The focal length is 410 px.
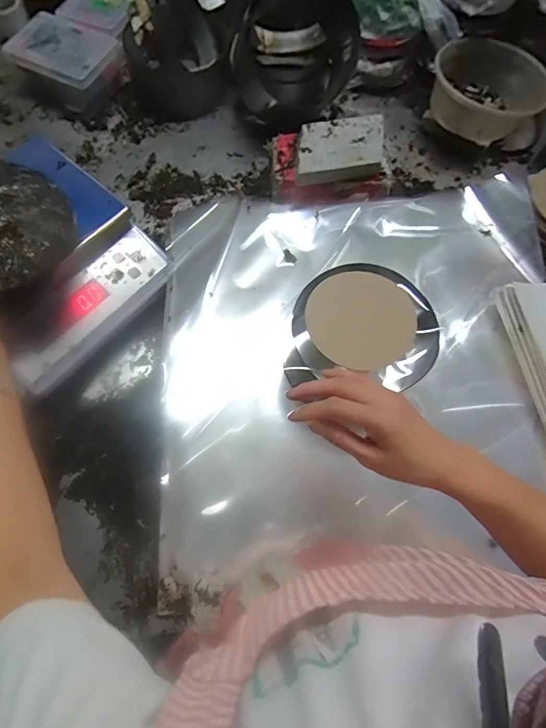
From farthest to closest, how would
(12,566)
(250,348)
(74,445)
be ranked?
(250,348) → (74,445) → (12,566)

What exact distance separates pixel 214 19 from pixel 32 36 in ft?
1.136

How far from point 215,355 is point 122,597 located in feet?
1.145

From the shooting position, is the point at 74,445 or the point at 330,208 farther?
the point at 330,208

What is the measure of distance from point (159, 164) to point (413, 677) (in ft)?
2.634

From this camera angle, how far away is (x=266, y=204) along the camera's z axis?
0.725 meters

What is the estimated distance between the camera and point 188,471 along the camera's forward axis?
531 mm

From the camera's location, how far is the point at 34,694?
7.76 inches

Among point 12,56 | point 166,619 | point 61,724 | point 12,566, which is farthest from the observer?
point 12,56

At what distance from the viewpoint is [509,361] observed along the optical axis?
0.652 metres

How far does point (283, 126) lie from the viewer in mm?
790

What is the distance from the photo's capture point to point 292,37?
0.822m

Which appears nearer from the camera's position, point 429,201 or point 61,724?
point 61,724

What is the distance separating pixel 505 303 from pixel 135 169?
660 millimetres

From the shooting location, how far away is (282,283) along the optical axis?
0.671 m

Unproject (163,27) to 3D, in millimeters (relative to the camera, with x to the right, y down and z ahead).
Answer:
(-224, -674, 828)

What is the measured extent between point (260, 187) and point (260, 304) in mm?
246

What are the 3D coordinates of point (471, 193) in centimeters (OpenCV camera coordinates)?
(33.0, -28.8, 74.2)

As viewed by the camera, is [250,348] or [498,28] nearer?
[250,348]

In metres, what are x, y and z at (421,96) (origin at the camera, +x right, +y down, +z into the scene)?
(0.293, -0.540, 0.888)

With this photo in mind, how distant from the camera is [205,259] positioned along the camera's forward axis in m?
0.641

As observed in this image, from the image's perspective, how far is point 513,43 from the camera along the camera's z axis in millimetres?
815

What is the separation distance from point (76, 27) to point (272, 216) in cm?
53.3
